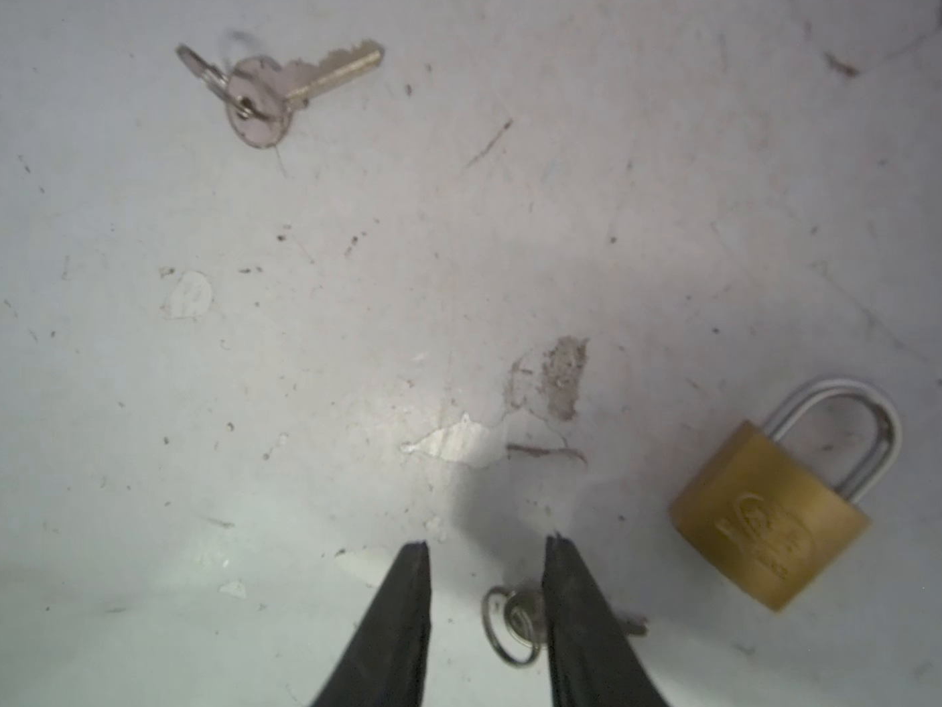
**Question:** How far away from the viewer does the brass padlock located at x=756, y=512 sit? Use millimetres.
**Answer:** 84 millimetres

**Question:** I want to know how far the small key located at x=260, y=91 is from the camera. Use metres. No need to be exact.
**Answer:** 0.11 metres

